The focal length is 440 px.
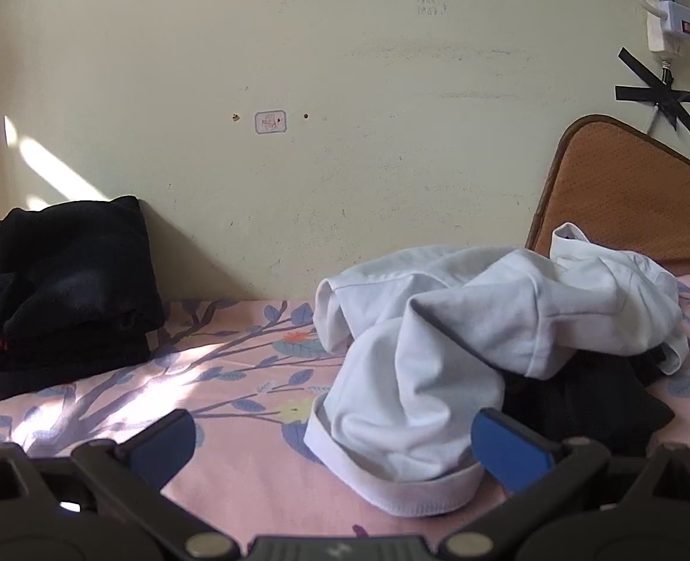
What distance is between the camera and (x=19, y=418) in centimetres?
26.6

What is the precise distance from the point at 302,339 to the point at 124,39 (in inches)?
16.04

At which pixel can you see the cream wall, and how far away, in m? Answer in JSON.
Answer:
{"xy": [269, 52], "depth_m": 0.428}

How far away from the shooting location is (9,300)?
31.3cm

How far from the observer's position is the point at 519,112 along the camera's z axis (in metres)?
0.441

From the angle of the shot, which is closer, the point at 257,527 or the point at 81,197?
the point at 257,527

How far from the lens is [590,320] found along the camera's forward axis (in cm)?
17.8

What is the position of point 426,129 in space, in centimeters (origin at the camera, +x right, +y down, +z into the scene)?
(8.8, -16.4, 45.1)

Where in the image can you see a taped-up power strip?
(668,5)

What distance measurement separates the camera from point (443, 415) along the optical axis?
0.167m

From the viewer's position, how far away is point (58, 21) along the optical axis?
400 millimetres

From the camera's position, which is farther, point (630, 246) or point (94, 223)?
point (630, 246)

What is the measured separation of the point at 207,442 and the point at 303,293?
273 millimetres

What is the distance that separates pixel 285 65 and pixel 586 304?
39.3cm

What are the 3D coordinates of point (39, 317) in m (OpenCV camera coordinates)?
(-0.266, 0.028, 0.315)

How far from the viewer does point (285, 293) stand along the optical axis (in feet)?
1.642

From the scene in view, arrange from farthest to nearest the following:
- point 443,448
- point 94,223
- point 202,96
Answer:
point 202,96 > point 94,223 > point 443,448

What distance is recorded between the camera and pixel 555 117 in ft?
1.445

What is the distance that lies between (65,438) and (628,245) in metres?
0.601
